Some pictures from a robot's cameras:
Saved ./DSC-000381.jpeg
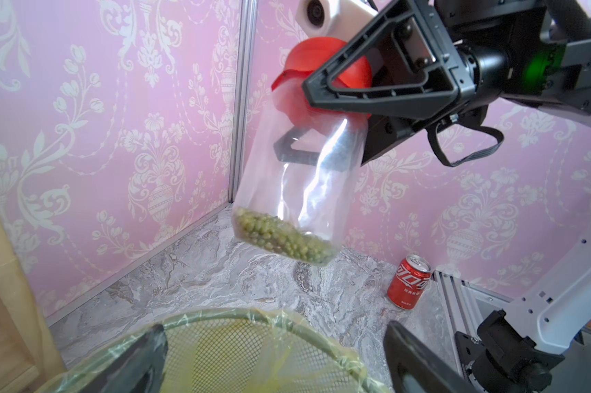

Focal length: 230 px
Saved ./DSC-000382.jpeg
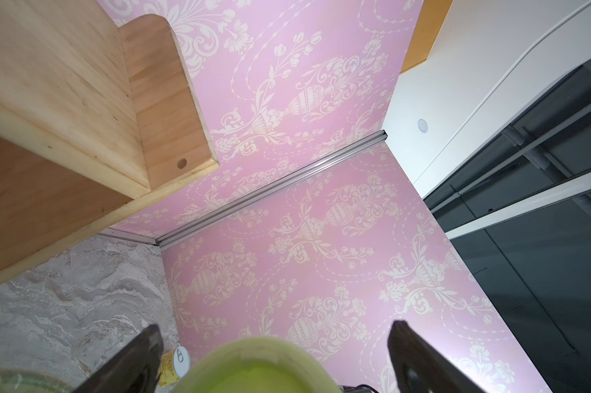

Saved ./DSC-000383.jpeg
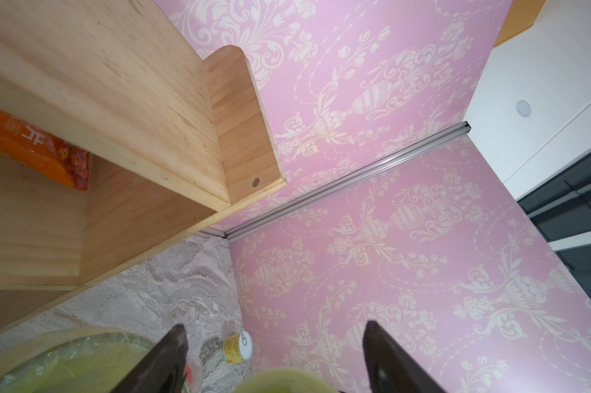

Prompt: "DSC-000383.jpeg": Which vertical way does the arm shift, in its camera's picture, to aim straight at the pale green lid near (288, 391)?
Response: Shift down.

